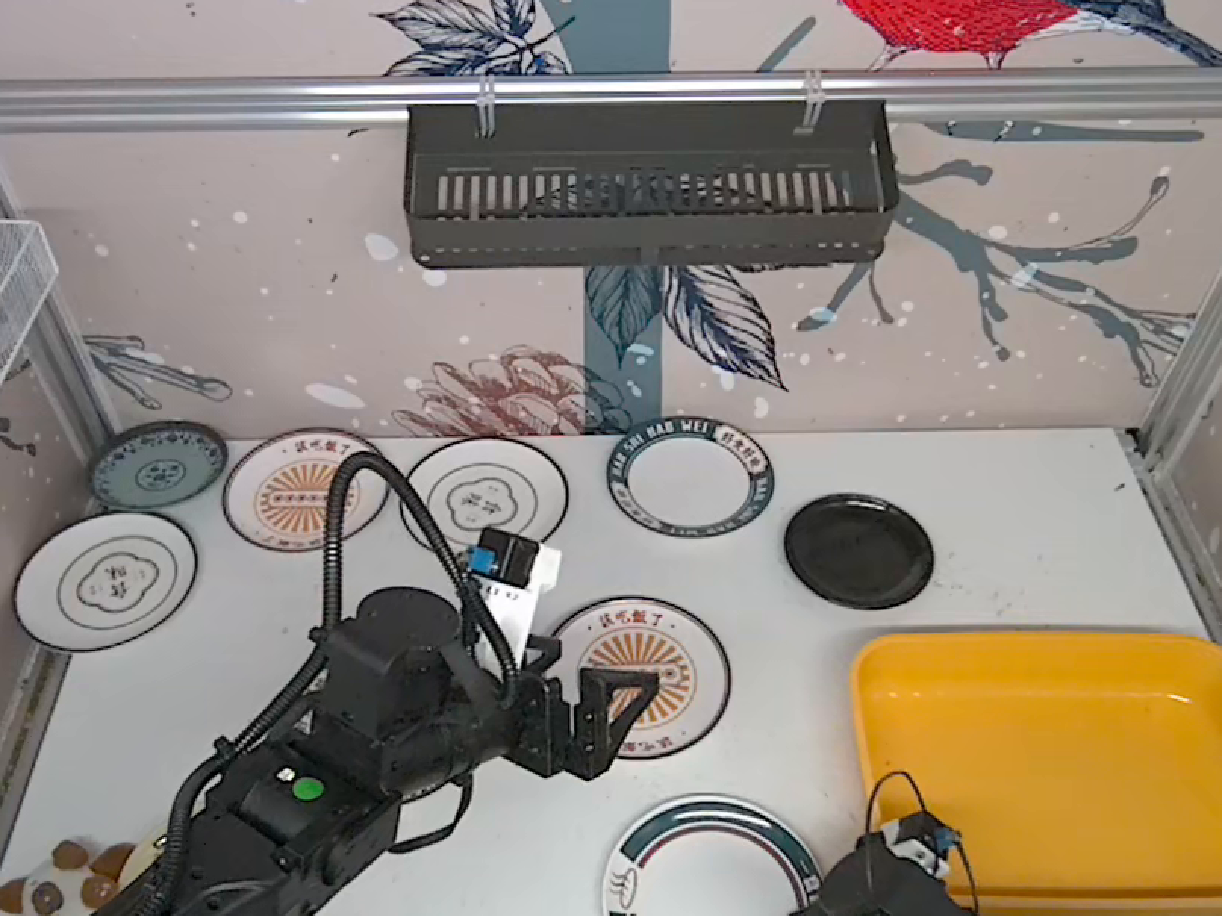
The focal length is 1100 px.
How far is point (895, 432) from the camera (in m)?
1.251
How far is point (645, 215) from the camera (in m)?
1.062
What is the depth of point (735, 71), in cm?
95.4
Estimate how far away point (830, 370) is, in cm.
120.6
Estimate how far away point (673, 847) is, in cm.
92.1
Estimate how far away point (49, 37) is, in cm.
91.2
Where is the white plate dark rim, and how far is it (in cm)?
(105, 579), 111.2 cm
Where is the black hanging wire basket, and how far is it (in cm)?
(558, 183), 107.6 cm
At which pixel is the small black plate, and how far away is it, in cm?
(859, 551), 112.4 cm
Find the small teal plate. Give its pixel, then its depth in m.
(153, 464), 1.214 m
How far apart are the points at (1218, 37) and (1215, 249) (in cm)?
22.8
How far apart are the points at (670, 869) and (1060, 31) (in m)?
0.774
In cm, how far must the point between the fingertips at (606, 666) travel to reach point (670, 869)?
24.0
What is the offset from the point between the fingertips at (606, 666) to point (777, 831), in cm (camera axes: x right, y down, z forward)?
14.6, 15.4, 14.9
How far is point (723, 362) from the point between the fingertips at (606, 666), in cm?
53.6
